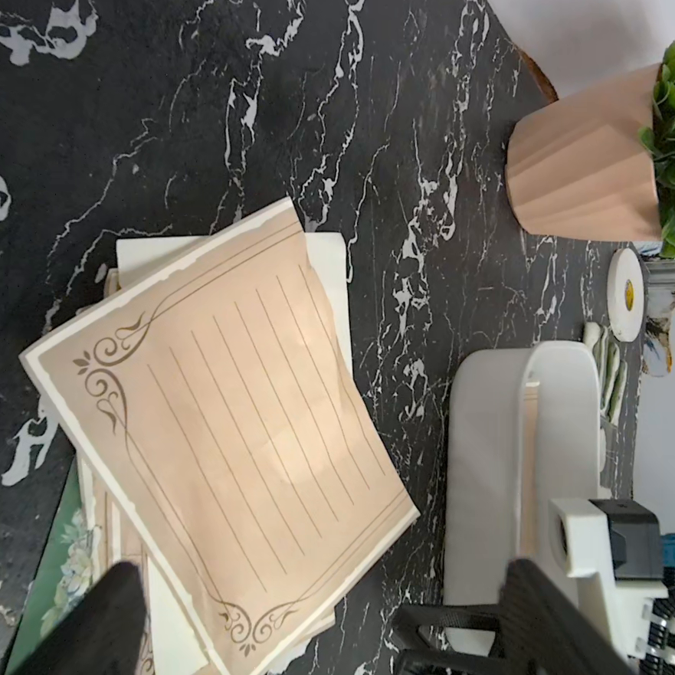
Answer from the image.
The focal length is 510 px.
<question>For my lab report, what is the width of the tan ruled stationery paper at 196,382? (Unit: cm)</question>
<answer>12.5 centimetres</answer>
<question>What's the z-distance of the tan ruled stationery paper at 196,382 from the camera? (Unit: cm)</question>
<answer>21.9 centimetres</answer>
